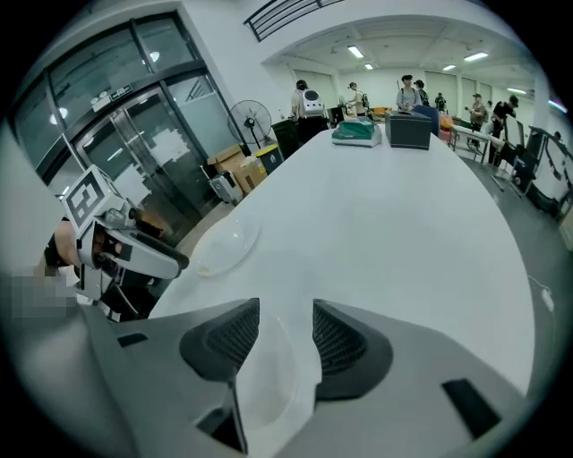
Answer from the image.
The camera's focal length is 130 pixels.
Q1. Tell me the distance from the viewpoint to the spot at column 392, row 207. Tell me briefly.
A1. The camera is separated from the spot at column 392, row 207 by 7.0 inches.

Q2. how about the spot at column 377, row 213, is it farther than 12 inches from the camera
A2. No.

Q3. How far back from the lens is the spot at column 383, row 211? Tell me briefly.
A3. The range from the camera to the spot at column 383, row 211 is 7.1 inches.

